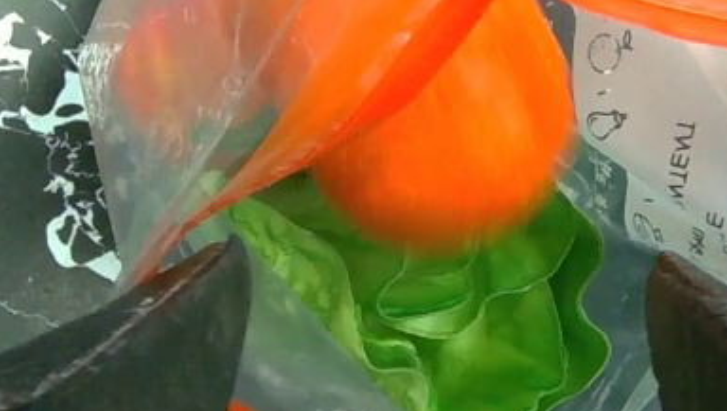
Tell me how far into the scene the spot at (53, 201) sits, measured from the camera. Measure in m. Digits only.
0.322
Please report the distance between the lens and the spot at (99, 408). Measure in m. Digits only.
0.094
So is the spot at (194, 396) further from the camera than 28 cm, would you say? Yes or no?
No
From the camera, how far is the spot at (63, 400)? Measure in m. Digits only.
0.086
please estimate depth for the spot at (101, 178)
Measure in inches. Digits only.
12.7
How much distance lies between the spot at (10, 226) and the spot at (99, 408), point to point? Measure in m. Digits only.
0.244
